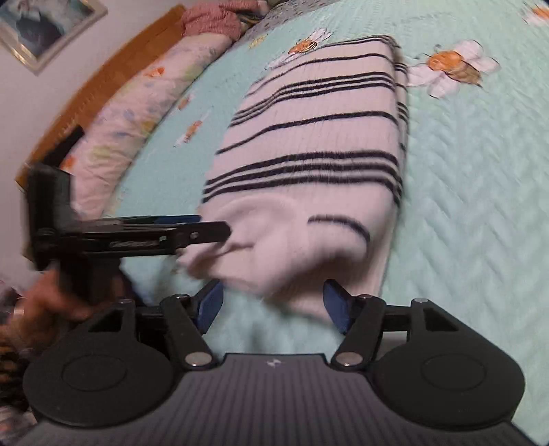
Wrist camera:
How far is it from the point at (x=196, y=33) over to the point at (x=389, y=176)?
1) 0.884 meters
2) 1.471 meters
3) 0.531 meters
2)

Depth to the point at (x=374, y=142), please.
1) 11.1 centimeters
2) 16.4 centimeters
2)

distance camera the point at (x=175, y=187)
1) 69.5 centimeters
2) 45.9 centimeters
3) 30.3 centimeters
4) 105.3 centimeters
2)

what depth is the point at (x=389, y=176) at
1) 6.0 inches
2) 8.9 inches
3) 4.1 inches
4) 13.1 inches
1)

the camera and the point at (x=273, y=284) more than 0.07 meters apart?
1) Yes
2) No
1)

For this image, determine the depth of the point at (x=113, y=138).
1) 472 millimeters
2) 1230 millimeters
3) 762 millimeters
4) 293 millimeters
3)

